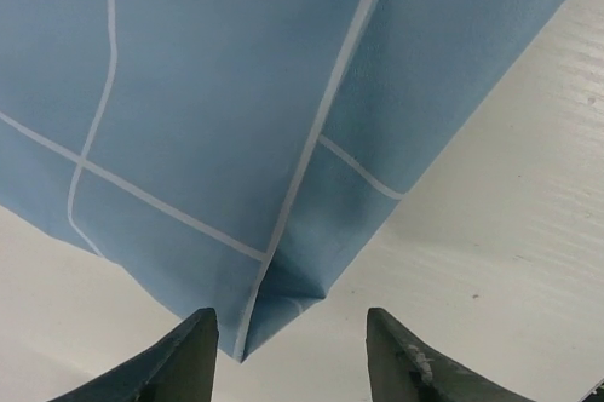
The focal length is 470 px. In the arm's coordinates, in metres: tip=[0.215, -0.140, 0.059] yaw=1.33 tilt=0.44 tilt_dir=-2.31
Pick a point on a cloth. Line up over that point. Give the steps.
Cloth: pixel (214, 127)
Spot straight below the gripper: (328, 246)
Error right in the image ≈ -0.039 m
Error up in the image ≈ 0.043 m
Image right, in the arm's axes = (cos(yaw), sin(yaw)) = (cos(1.33), sin(1.33)) = (0.238, 0.971)
Image up, in the arm's axes = (-sin(yaw), cos(yaw)) = (-0.971, 0.238)
Move = error right · image right + error up · image up = -0.039 · (0.238, 0.971) + 0.043 · (-0.971, 0.238) = (-0.051, -0.028) m
New position = tip + move = (0.215, -0.140) + (-0.051, -0.028) = (0.164, -0.168) m
Distance to move = √((-0.051)² + (-0.028)²) = 0.058 m
Lined up to begin with (within 0.02 m)? 0.058 ≥ 0.02, so no
